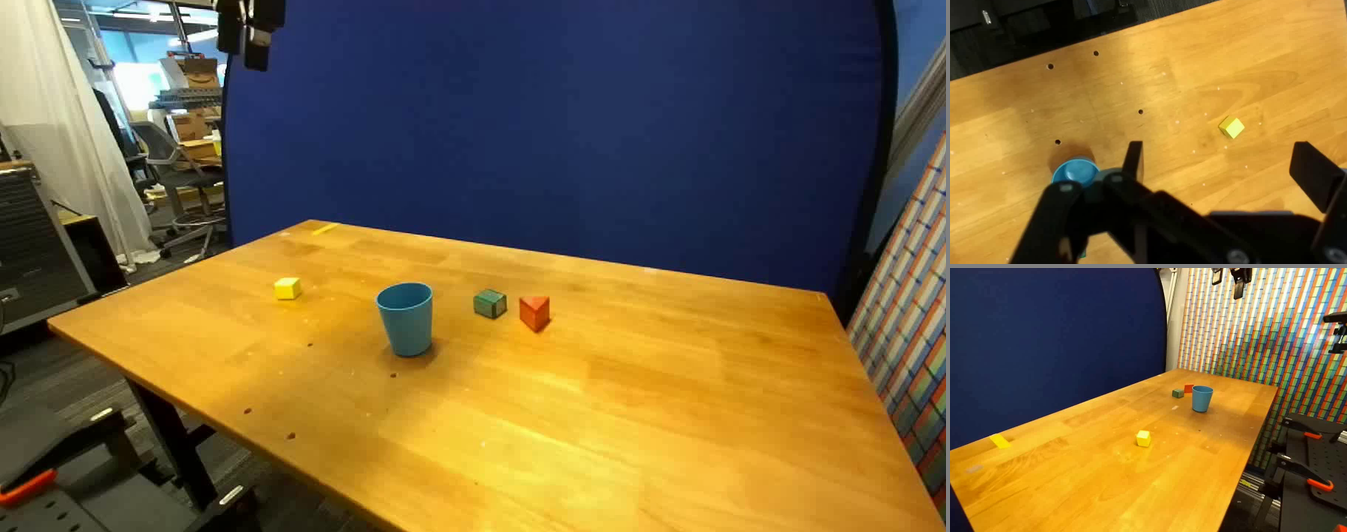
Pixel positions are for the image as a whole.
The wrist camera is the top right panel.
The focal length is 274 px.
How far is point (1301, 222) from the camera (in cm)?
9.4
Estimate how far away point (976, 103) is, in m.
0.457
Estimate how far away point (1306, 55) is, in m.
0.612
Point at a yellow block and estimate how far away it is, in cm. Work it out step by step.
Pixel: (1232, 126)
Edge pixels: (1224, 119), (1239, 134)
Apparent size = √((1239 − 1224)² + (134 − 119)²) = 21 px
Physical size ≈ 4.3 cm
Distance from the camera = focal length × physical size / apparent size = 274 × 4.3 / 21 = 56.1 cm
